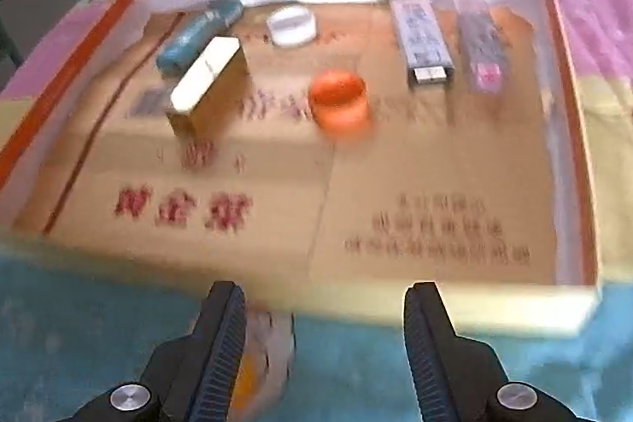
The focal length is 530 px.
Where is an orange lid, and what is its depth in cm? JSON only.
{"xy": [338, 101], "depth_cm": 26.6}
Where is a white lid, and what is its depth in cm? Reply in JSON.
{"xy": [291, 26], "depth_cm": 32.4}
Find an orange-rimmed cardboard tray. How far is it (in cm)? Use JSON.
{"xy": [569, 86], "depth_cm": 22.8}
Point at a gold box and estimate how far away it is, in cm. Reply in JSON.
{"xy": [208, 84], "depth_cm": 27.6}
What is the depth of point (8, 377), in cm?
20.1
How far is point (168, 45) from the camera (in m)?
0.321
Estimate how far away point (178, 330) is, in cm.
20.8
